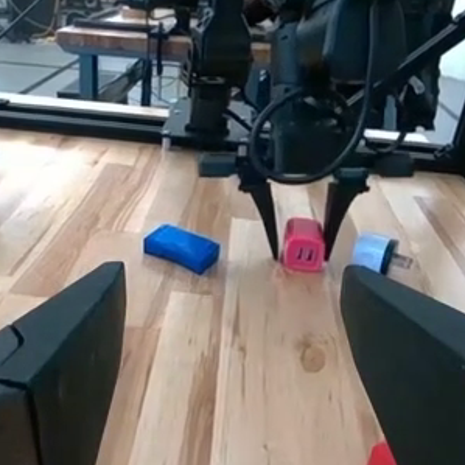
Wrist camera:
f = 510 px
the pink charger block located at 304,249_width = 3 cm.
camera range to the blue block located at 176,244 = 45 cm.
